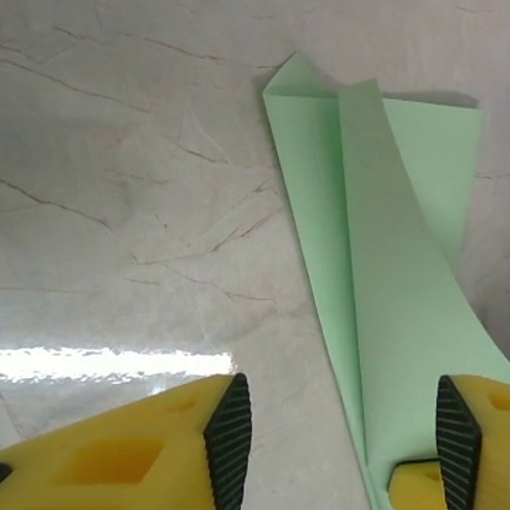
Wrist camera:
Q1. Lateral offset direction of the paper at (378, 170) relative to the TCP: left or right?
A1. Right.

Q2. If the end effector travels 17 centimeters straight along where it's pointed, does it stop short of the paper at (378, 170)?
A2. No.

